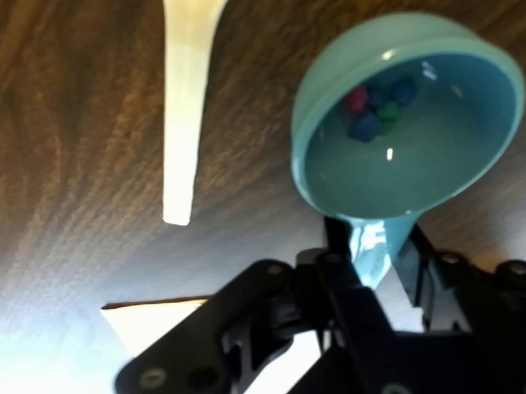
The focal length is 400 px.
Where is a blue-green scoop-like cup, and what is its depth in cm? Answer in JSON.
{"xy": [372, 182], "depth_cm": 12.8}
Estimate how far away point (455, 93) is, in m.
0.11
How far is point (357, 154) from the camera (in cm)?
12.8
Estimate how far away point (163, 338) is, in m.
0.09
